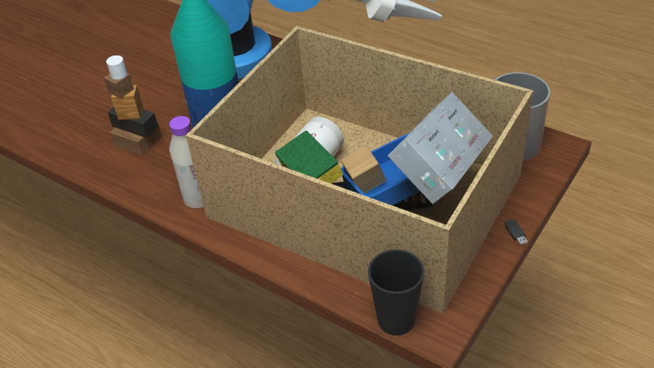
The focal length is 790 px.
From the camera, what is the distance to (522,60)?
8.324ft

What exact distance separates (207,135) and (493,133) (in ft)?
1.43

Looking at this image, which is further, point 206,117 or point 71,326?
point 71,326

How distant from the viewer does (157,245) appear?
6.791 ft

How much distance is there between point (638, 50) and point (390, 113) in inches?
61.57

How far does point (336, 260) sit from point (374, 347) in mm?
743

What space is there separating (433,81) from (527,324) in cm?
84.0

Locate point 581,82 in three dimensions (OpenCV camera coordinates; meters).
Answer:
(0.788, -0.313, 2.436)

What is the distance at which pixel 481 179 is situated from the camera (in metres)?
1.02

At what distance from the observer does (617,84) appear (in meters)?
2.42

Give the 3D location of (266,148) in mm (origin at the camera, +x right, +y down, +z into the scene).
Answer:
(-101, -59, 1314)

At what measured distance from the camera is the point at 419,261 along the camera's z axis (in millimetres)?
1000

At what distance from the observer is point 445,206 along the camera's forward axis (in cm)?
120.6

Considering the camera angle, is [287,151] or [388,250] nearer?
[388,250]

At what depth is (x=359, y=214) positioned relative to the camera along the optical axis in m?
1.02

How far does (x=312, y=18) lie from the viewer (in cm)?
278.9

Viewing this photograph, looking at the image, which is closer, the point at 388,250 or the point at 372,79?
the point at 388,250
